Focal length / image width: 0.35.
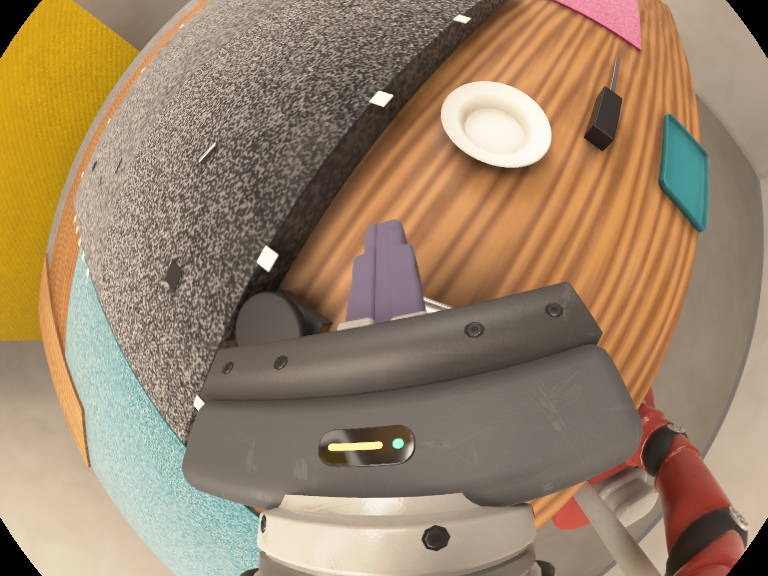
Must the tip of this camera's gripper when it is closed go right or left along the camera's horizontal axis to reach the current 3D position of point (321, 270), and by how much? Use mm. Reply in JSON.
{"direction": "left", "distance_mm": 61}

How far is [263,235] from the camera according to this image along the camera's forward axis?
0.207 meters

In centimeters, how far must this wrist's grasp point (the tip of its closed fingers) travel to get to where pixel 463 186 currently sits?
12.6

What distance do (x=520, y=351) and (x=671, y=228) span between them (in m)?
0.346

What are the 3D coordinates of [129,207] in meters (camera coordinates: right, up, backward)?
(-0.383, 0.121, -0.263)

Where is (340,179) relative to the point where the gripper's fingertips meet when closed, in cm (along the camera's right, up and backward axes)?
(-4.3, 7.4, -8.8)

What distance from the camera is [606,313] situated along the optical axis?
0.197 meters

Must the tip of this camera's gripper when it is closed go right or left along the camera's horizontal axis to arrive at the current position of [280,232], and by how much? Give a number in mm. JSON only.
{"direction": "left", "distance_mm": 87}

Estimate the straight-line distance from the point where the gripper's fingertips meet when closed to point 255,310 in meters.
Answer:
0.124

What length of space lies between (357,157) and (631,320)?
0.322 meters

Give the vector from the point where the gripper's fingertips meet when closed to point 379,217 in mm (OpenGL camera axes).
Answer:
(-6, 36, -92)

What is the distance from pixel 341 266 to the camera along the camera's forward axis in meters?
0.246

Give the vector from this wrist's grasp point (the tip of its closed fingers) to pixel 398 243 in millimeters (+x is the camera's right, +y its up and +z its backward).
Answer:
(5, -8, 28)

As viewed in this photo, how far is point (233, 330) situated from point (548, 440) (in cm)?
24.9

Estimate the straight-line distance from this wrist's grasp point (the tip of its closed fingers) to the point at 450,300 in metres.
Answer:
0.102

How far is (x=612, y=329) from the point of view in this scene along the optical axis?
19.4 cm

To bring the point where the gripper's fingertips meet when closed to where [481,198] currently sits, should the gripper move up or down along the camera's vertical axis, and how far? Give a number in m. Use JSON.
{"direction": "up", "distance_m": 0.053}

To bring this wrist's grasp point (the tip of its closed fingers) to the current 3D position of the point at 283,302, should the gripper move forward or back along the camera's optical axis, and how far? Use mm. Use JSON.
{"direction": "forward", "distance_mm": 44}

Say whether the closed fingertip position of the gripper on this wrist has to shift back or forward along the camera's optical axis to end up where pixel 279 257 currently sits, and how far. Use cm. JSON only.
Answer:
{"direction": "forward", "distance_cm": 7.7}

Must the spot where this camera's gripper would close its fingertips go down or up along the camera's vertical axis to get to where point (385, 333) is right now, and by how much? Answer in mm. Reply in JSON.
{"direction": "down", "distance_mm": 40}
